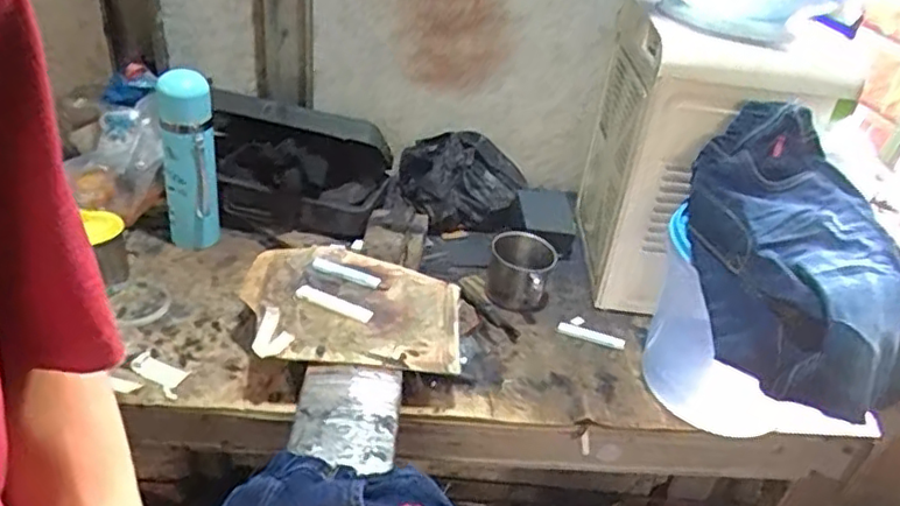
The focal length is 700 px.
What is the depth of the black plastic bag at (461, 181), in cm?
105.8
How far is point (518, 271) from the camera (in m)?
0.88
